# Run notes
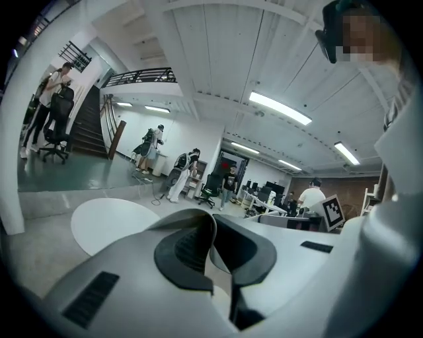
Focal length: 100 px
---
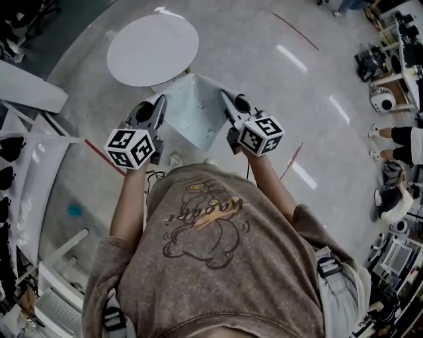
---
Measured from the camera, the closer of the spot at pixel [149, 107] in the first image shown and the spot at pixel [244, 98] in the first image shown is the spot at pixel [244, 98] in the first image shown.
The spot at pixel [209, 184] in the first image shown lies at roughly 3.49 metres from the camera.
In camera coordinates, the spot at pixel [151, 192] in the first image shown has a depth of 2.19 metres.
